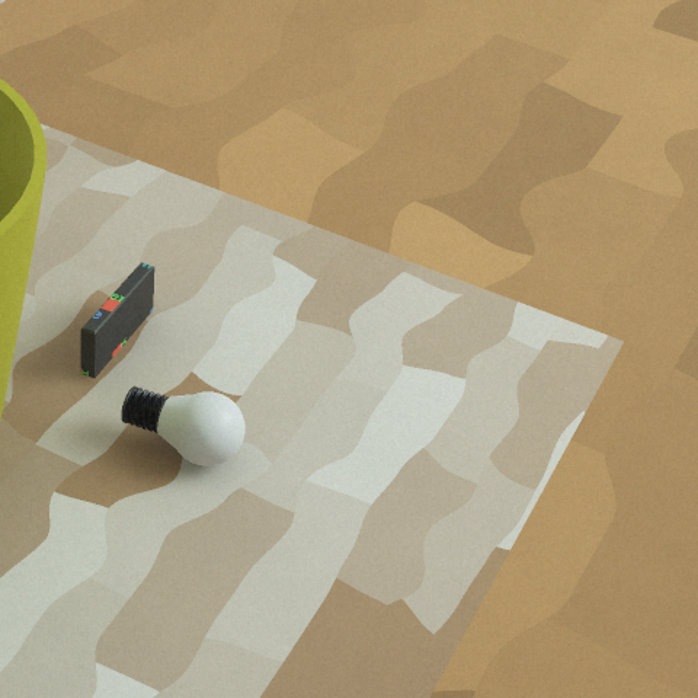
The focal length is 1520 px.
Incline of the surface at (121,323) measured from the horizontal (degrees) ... 90°
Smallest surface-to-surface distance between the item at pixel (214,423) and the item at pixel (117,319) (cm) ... 3 centimetres
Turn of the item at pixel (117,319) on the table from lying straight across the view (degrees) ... 68°
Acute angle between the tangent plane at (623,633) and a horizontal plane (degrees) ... 0°
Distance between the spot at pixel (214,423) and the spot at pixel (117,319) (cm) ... 9 centimetres
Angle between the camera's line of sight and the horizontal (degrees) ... 40°
